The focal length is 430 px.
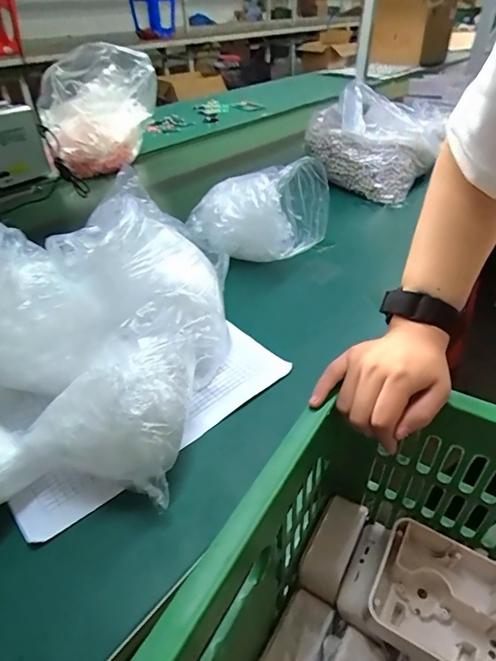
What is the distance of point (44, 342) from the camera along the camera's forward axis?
393mm

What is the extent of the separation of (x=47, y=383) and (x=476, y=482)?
0.40 meters

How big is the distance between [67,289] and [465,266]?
354 millimetres

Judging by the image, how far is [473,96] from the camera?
1.073 feet

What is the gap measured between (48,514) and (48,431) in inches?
2.63

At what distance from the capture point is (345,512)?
0.47m

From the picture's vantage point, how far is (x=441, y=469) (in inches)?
15.31

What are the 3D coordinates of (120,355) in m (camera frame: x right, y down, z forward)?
(-0.106, 0.020, 0.356)

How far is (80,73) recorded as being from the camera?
101.2cm

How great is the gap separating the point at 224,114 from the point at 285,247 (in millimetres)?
1037

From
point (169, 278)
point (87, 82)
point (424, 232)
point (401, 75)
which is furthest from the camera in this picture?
point (401, 75)

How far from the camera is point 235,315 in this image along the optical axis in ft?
2.16

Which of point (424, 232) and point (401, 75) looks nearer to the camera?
point (424, 232)

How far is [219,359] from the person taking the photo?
0.44 m

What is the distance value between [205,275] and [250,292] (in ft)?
0.62

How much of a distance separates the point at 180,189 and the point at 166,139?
0.880ft

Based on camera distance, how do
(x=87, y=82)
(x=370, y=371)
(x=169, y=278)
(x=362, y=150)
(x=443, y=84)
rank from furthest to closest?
(x=443, y=84)
(x=87, y=82)
(x=362, y=150)
(x=169, y=278)
(x=370, y=371)

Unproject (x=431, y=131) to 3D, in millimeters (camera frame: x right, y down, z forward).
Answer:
(395, -429, 921)

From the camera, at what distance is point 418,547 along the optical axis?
0.42 metres

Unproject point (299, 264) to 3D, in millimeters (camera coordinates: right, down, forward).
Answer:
(82, -104, 678)

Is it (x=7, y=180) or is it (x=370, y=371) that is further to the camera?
(x=7, y=180)

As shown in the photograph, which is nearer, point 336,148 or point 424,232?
point 424,232

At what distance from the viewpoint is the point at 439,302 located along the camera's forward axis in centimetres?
36.2
